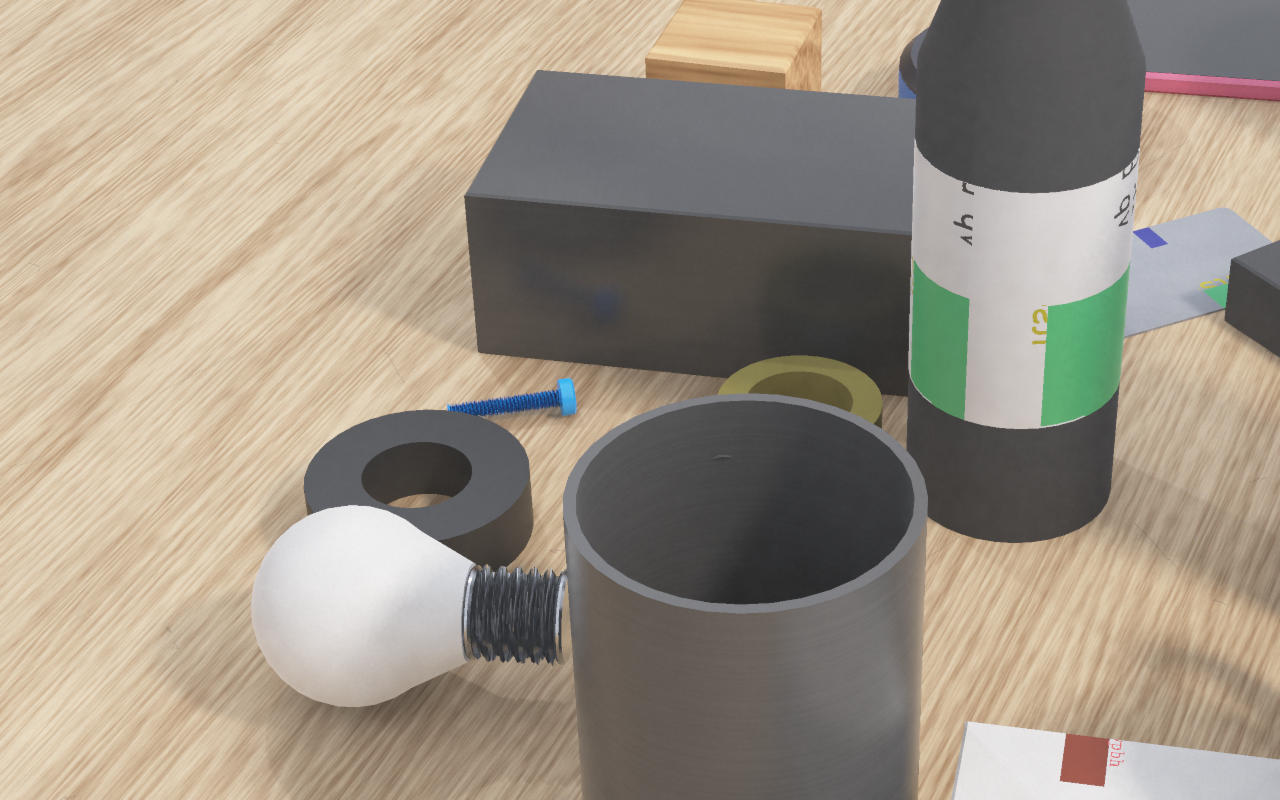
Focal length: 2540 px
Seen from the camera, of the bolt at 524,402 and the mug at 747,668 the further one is the bolt.
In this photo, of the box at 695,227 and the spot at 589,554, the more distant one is the box at 695,227.
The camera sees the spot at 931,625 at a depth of twenty-seven inches.
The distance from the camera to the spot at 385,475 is twenty-nine inches.
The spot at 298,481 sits thirty inches from the camera.
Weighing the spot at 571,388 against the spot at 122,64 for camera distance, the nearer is the spot at 571,388.
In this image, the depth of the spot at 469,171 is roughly thirty-six inches.
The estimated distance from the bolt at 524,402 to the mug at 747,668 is ten inches.
